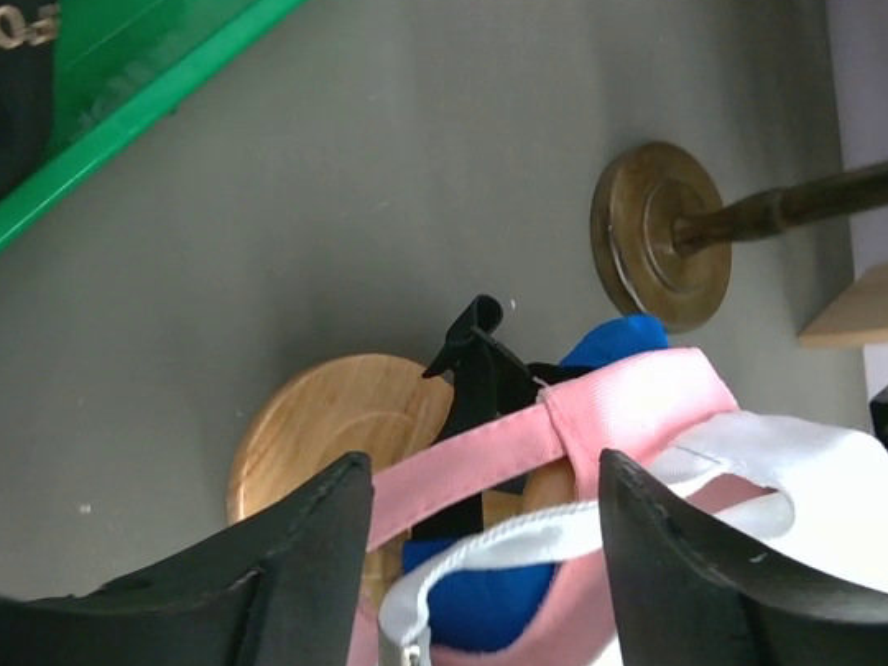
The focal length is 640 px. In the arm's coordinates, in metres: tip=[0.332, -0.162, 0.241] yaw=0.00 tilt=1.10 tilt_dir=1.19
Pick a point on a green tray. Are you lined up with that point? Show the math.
Green tray: pixel (135, 46)
Spot straight below the gripper: (443, 465)
Gap right in the image ≈ -0.057 m
Gap up in the image ≈ 0.200 m
Image right, in the arm's axes = (cos(yaw), sin(yaw)) = (cos(0.00), sin(0.00)) = (1.000, 0.000)
Image up, in the arm's axes = (-sin(yaw), cos(yaw)) = (0.000, 1.000)
Move = gap right × image right + gap up × image up = -0.057 × (1.000, 0.000) + 0.200 × (0.000, 1.000) = (-0.057, 0.200) m
Target = tip + move = (0.332, -0.162) + (-0.057, 0.200) = (0.275, 0.038) m
Length of the move = √((-0.057)² + 0.200²) = 0.208 m
Lined up (within 0.02 m)? 0.208 ≥ 0.02, so no
